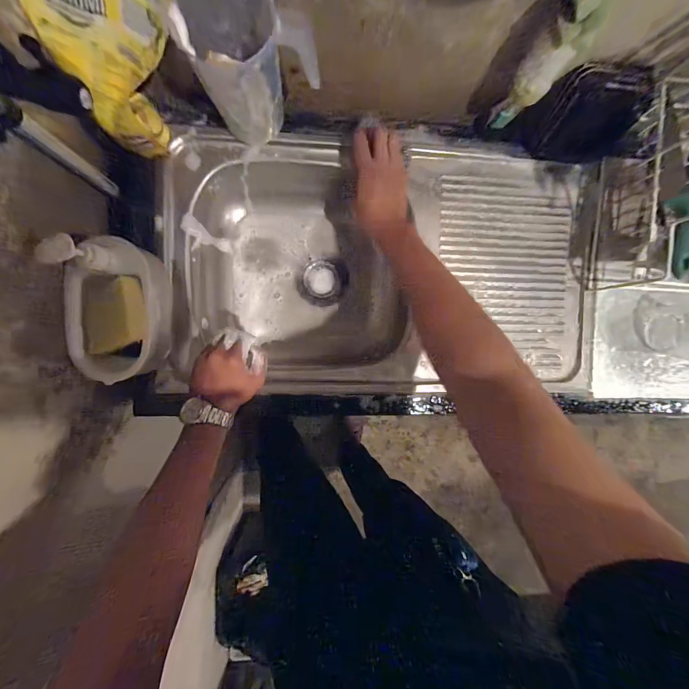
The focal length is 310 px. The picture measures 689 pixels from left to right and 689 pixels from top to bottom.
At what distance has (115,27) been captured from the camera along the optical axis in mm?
358

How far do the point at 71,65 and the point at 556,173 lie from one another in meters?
0.730

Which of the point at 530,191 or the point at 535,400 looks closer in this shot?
the point at 535,400

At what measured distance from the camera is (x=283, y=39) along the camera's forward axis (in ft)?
1.124

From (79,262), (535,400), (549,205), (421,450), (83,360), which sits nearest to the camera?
(535,400)

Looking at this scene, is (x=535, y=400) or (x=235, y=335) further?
(x=235, y=335)

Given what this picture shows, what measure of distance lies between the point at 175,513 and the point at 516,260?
651mm

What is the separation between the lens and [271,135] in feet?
1.543

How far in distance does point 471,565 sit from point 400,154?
684 mm

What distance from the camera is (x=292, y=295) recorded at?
24.16 inches

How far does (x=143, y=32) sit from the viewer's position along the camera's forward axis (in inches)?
14.12

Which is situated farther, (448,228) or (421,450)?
(421,450)

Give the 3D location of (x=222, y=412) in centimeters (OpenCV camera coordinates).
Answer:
(-18.1, 10.1, 45.3)

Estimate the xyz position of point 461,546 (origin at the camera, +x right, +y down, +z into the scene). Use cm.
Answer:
(21.7, 37.5, 56.8)

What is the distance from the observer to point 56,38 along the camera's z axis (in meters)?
0.364

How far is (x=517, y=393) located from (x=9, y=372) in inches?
22.45

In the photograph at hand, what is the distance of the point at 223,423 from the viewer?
45.4 cm

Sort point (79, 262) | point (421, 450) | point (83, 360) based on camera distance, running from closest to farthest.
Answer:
point (79, 262)
point (83, 360)
point (421, 450)

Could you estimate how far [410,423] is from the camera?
1.499 metres

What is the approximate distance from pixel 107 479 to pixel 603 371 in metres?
0.868

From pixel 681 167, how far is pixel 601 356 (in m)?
0.303

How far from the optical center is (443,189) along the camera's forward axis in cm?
52.4

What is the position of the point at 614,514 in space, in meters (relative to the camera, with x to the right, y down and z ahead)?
(0.224, 0.141, 0.254)
